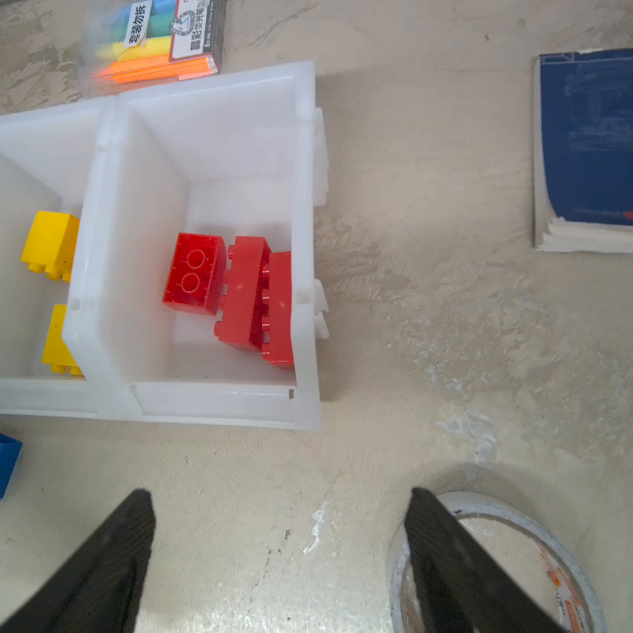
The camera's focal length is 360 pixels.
Which half of the picture would contain the tape roll, right or left, after a flip that keeps the top and bottom edges where they are?
=> Left.
Suppose the arm on whichever side of the frame is closer handles the tape roll. Is that the left-side arm?
=> No.
